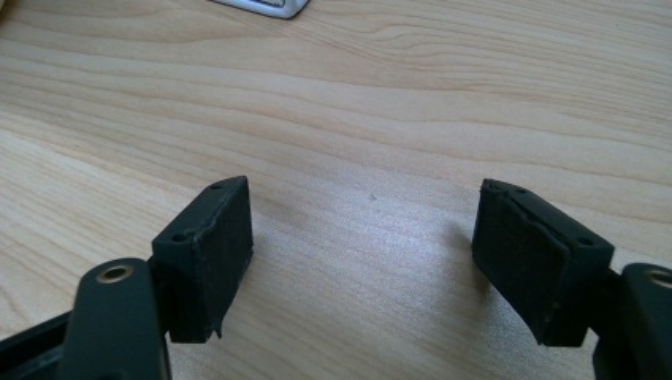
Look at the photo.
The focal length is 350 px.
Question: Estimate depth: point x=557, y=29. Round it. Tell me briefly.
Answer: I'd say 0.16 m.

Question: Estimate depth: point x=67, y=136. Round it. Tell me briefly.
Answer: I'd say 0.12 m.

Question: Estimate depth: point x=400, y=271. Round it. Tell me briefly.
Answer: I'd say 0.10 m.

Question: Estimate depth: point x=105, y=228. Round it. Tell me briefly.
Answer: I'd say 0.11 m.

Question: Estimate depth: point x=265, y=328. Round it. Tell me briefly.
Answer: I'd say 0.09 m.

